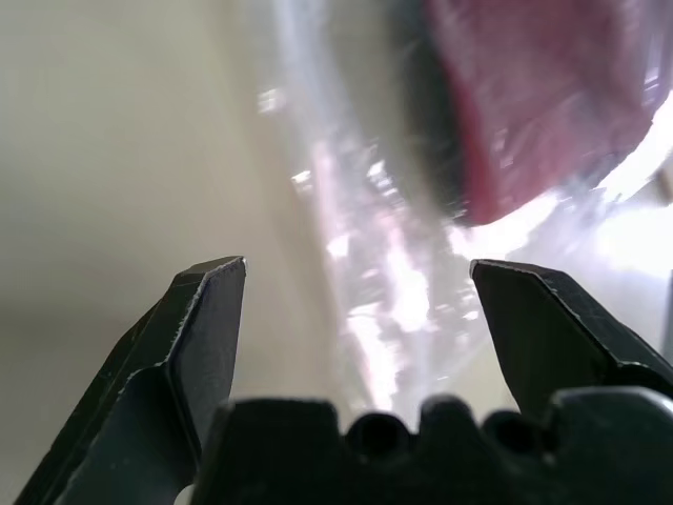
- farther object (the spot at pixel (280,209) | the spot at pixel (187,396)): The spot at pixel (280,209).
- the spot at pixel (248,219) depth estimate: 11.6 cm.
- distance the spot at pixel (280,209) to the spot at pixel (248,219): 1.0 cm.
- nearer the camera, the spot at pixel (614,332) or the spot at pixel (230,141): The spot at pixel (614,332).
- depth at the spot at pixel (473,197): 16.0 cm.
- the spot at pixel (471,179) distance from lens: 15.7 cm.
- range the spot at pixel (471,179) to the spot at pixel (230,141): 9.2 cm.
